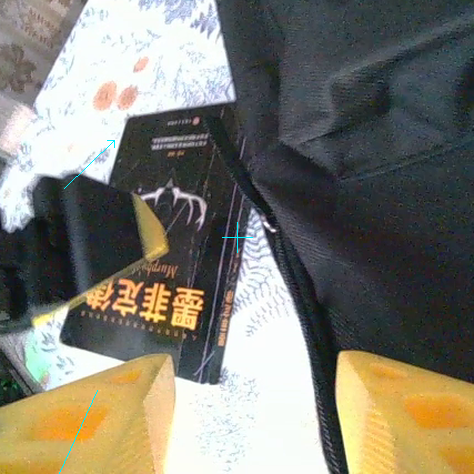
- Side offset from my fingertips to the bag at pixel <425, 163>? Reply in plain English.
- 5.9 centimeters to the right to line up with the bag at pixel <425, 163>.
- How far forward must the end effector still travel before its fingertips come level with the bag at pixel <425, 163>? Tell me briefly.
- 7.0 centimeters or so.
